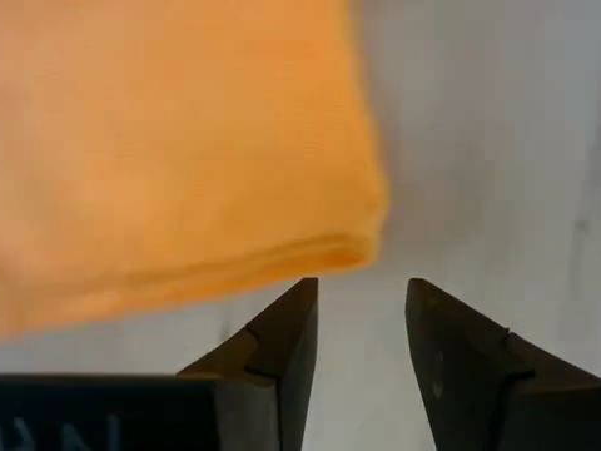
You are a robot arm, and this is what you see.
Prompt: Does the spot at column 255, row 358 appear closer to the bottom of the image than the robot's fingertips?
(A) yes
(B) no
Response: A

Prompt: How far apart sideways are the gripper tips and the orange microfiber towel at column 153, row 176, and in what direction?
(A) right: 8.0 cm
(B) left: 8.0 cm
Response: B

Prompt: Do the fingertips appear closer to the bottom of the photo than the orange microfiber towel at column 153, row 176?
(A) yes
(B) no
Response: A

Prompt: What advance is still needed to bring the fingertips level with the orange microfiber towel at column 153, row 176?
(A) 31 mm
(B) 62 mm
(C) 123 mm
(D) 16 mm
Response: B

